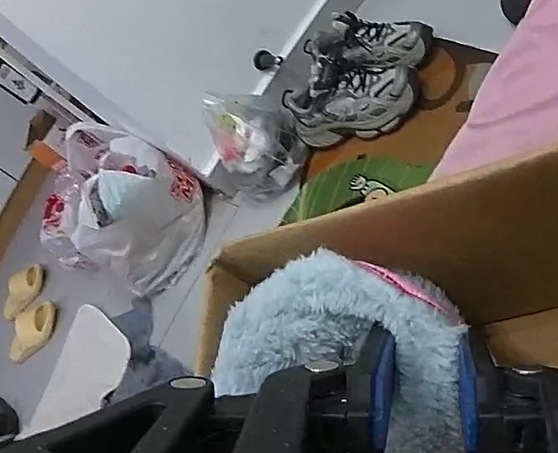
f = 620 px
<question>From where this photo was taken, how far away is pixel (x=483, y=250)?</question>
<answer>20.5 centimetres</answer>
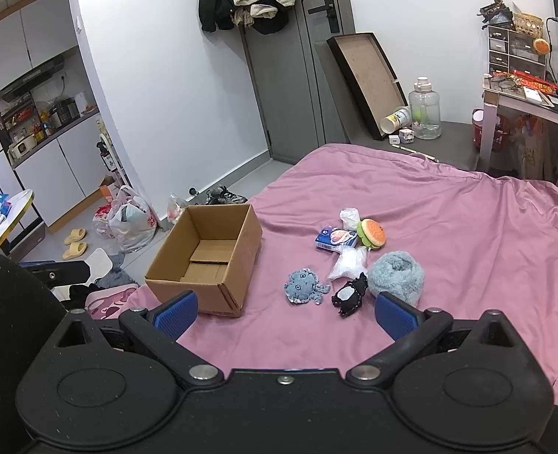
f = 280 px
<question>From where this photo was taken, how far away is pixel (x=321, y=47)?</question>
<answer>80.5 centimetres</answer>
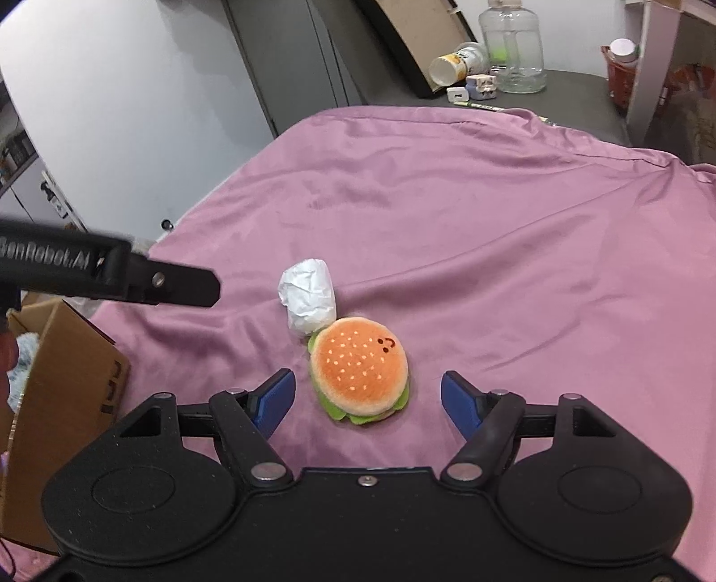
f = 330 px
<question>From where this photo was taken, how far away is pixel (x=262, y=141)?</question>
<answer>142.2 centimetres</answer>
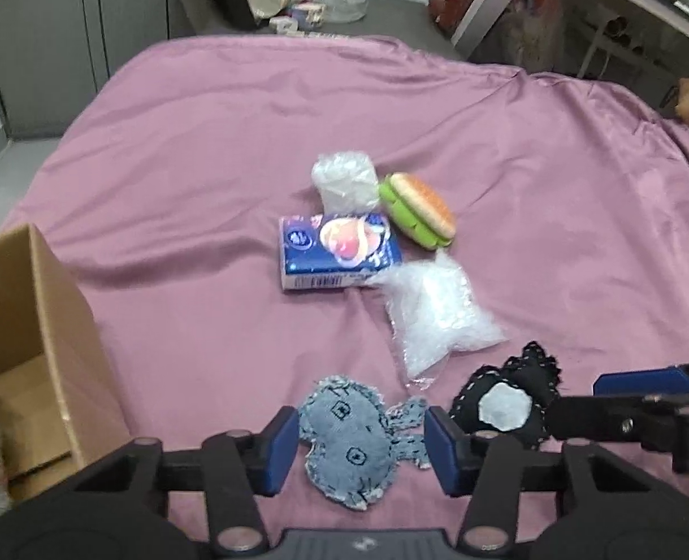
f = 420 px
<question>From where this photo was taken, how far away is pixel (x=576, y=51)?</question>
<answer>78.5 centimetres</answer>
